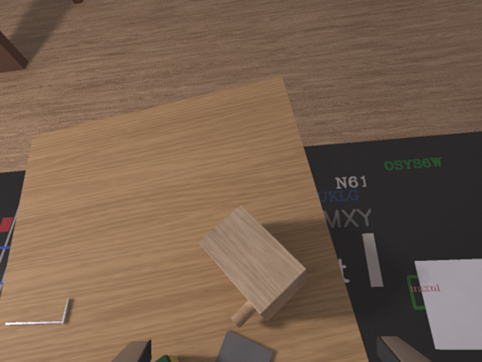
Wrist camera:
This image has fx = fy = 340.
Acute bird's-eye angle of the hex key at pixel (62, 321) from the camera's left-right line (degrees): 0
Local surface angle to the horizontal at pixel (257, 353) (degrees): 0
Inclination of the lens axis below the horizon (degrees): 60
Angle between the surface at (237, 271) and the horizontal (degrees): 0
